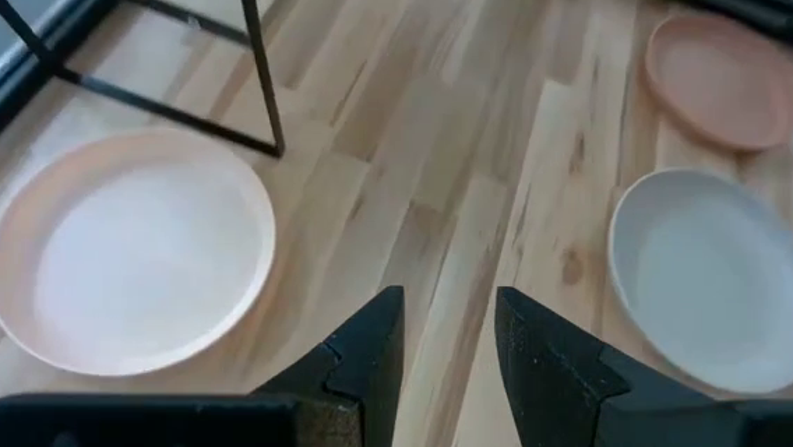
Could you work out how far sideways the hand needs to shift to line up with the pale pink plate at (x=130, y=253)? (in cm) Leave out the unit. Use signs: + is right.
-22.2

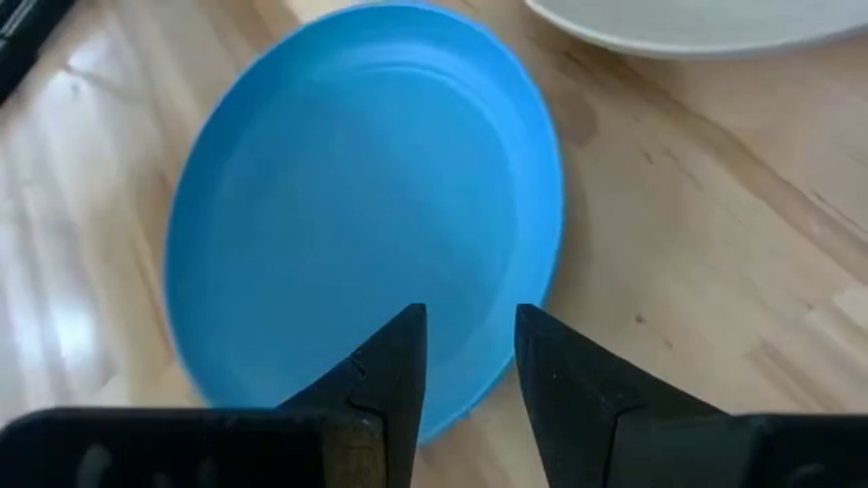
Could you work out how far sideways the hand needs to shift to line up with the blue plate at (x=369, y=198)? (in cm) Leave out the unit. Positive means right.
-4.2

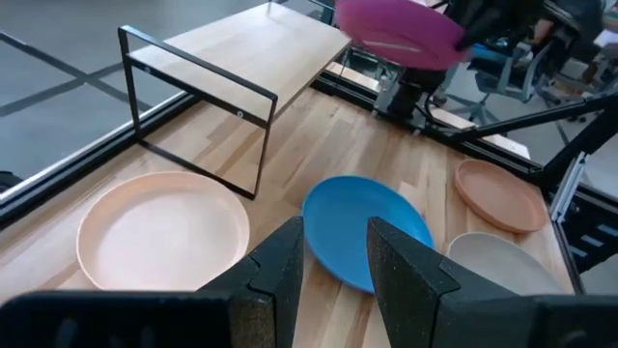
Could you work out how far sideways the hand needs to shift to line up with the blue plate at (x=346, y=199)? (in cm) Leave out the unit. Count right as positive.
4.4

